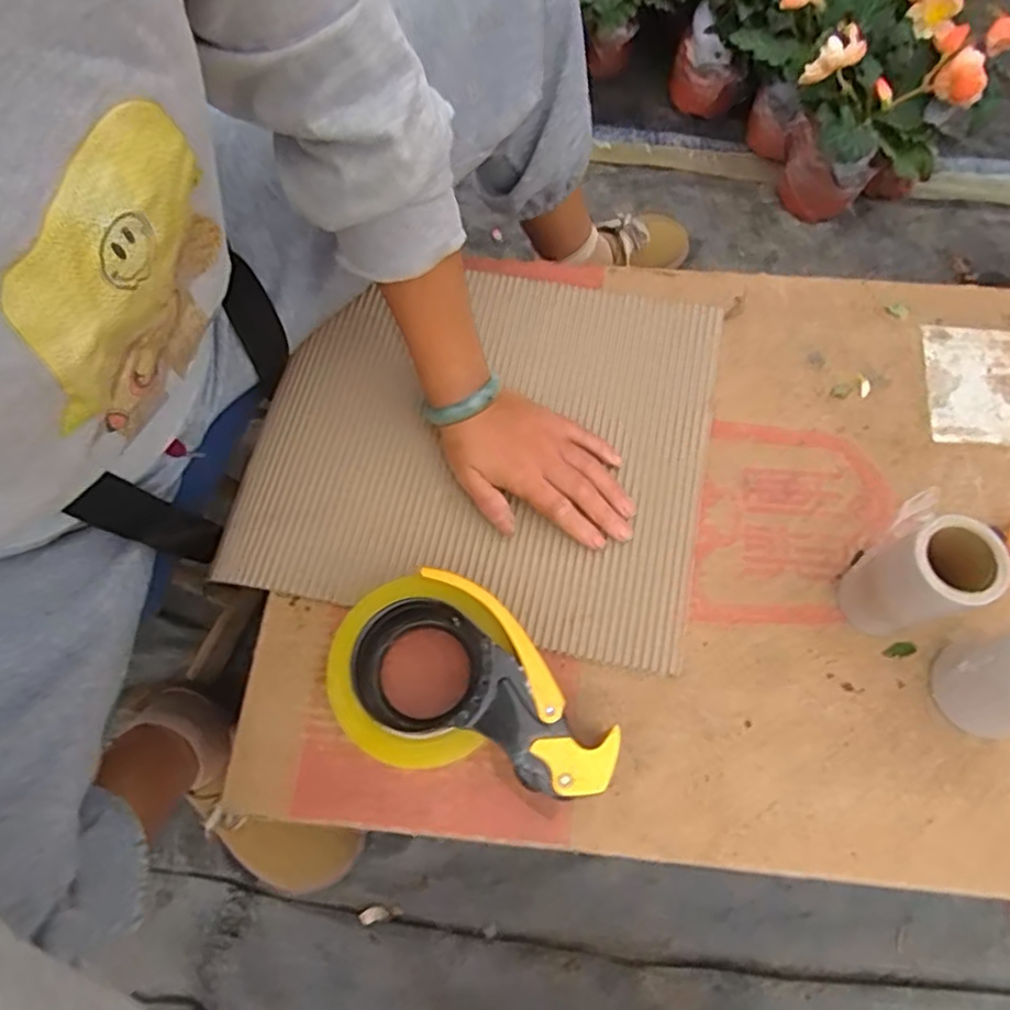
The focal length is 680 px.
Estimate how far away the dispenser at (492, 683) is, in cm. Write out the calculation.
Edges: (324, 674), (620, 730)
Real span ≈ 18.6 cm
Apparent span = √((620 - 324)² + (730 - 674)²) = 301 px
Distance from the camera = focal length · real span / apparent span = 680 · 18.6 / 301 = 42.0 cm
